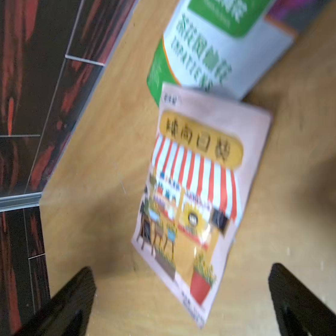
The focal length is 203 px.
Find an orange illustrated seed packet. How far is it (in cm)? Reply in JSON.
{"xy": [196, 194], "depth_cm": 16.5}
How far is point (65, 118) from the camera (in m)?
0.429
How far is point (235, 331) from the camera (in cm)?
15.0
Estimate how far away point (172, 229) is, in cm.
19.5
